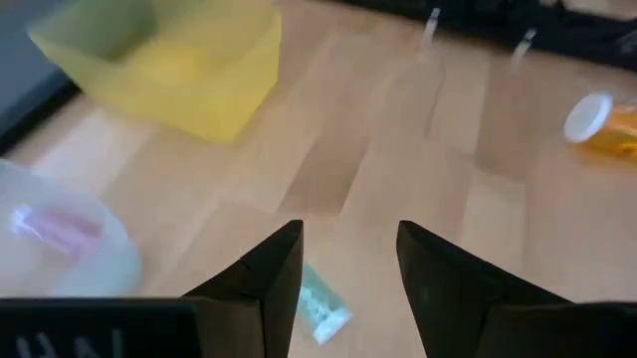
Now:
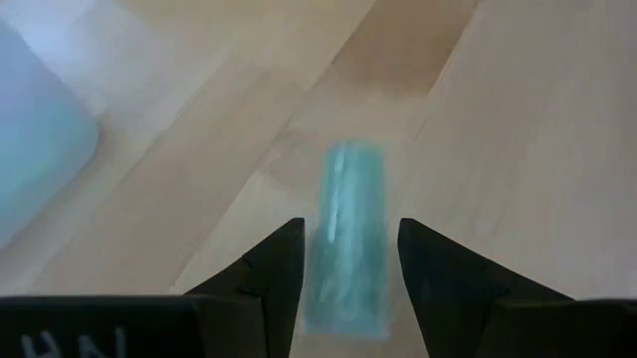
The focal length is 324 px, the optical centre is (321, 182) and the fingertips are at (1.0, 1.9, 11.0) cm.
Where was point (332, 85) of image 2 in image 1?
[288, 208]
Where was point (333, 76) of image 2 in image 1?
[288, 203]
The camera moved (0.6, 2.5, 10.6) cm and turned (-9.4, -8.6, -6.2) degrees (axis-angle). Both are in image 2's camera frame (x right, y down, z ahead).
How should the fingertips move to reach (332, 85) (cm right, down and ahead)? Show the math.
In image 1: (288, 208)
Lens distortion: small
Without the rotation = (288, 208) rotated by (9.4, 8.6, 6.2) degrees = (337, 154)
Parallax in y = 154 - 85 = 69 px
Pixels from centre = 154 - 182 = -28 px
Depth = (focal length * move down - pixels from centre * move ahead) / parallax = (324 * 2.5 - (-28) * 10.6) / 69 = (810 - (-296.8)) / 69 = 1106.8 / 69 = 16.0 cm
Right of the camera = (x - centre x) * depth / focal length = (332 - 321) * 16.0 / 324 = 0.5 cm
Down from the camera = (y - centre y) * depth / focal length = (85 - 182) * 16.0 / 324 = -4.8 cm
Offset = (right, down, depth) - fingertips = (0.5, -4.8, 16.0) - (1.0, 1.9, 11.0) = (-0.5, -6.7, 5.0) cm
Between the fingers? no
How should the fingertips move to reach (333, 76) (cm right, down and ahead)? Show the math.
In image 1: (288, 203)
Lens distortion: small
Without the rotation = (288, 203) rotated by (9.4, 8.6, 6.2) degrees = (338, 149)
Parallax in y = 149 - 76 = 73 px
Pixels from centre = 149 - 182 = -33 px
Depth = (focal length * move down - pixels from centre * move ahead) / parallax = (324 * 2.5 - (-33) * 10.6) / 73 = (810 - (-349.8)) / 73 = 1159.8 / 73 = 15.9 cm
Right of the camera = (x - centre x) * depth / focal length = (333 - 321) * 15.9 / 324 = 0.6 cm
Down from the camera = (y - centre y) * depth / focal length = (76 - 182) * 15.9 / 324 = -5.2 cm
Offset = (right, down, depth) - fingertips = (0.6, -5.2, 15.9) - (1.0, 1.9, 11.0) = (-0.4, -7.1, 4.9) cm
Between the fingers? no
